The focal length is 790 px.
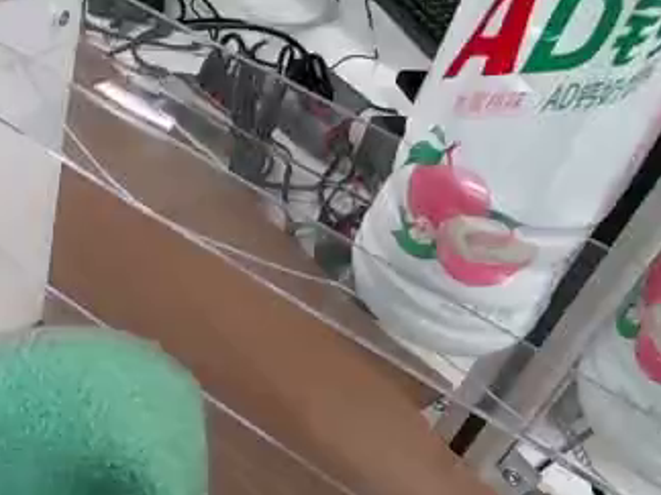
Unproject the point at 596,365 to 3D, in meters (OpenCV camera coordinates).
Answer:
(0.081, 0.037, 0.255)

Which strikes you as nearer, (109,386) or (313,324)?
(109,386)

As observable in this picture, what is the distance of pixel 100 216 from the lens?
0.550 m

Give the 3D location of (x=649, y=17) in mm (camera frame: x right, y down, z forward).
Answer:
(73, -53, 193)

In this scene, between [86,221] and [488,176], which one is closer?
[488,176]

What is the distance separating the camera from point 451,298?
0.808ft

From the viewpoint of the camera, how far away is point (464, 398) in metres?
0.259

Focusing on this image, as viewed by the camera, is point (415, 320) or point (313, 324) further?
point (313, 324)

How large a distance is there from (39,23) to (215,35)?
0.529m

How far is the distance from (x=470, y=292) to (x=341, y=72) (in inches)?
25.46

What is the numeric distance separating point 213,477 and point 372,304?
8.10 inches

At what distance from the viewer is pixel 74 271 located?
0.500 meters

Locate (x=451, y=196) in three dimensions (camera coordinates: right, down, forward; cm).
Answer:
(3.4, -1.4, 23.1)

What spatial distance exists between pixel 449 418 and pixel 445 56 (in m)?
0.297

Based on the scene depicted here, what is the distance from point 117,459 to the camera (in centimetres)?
14.0

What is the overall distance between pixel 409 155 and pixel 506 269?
44mm

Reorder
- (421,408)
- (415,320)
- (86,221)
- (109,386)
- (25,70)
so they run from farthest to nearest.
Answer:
(86,221) > (421,408) > (25,70) > (415,320) > (109,386)

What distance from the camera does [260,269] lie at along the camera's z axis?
27.2 centimetres

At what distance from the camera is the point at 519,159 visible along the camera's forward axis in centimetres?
21.9

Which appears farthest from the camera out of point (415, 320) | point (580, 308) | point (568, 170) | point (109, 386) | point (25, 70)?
point (580, 308)

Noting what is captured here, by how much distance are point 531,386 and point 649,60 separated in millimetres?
107

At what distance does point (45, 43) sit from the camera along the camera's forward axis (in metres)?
0.329

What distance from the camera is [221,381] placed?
469 millimetres
